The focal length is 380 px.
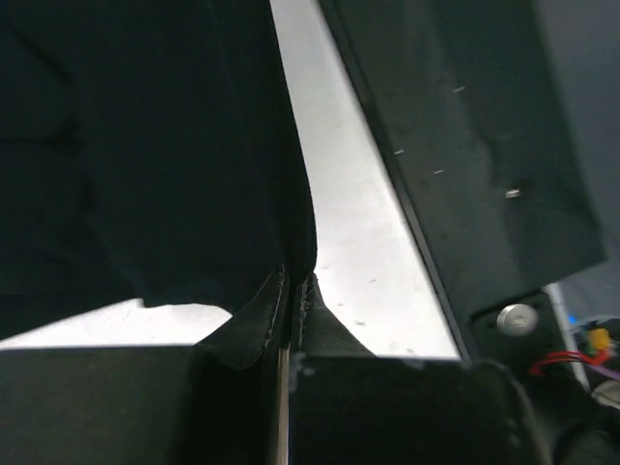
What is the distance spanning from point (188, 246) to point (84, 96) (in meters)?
0.131

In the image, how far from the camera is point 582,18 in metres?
0.269

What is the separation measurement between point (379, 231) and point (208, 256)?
13.5 cm

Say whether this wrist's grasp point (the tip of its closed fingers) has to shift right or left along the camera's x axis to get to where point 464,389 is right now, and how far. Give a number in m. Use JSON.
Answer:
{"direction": "right", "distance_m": 0.018}

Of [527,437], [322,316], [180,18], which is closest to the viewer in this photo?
[527,437]

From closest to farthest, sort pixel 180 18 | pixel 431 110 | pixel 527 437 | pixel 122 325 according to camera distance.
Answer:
1. pixel 527 437
2. pixel 180 18
3. pixel 431 110
4. pixel 122 325

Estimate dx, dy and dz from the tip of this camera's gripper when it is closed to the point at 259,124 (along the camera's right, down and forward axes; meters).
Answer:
(-0.028, -0.092, 0.105)

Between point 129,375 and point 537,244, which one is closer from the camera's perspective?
point 129,375

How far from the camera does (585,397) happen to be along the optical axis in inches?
11.27

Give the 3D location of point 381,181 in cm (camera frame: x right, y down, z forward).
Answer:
(5.6, -4.2, 29.3)

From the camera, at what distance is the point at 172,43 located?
26.0 cm

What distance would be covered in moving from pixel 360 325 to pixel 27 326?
0.910ft

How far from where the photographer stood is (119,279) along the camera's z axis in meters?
0.305

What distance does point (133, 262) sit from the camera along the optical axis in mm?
297

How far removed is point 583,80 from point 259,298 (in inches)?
12.03

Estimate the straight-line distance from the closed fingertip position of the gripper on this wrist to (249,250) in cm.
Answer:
14.1

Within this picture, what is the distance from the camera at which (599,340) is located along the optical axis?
316mm

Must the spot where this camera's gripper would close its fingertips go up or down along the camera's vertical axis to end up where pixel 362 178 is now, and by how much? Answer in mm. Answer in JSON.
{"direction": "up", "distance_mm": 62}

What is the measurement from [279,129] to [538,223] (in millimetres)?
217

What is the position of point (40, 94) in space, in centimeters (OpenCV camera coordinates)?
(-19.3, -10.2, 27.1)

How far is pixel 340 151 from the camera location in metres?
0.288

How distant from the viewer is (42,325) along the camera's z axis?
31.3 centimetres

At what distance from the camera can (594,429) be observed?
239 mm

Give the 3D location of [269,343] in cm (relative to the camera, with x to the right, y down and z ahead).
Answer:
(-0.8, 2.2, 8.0)

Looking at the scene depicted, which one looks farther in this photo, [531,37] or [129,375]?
[531,37]

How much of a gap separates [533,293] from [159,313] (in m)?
0.312

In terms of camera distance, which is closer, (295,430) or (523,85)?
(295,430)
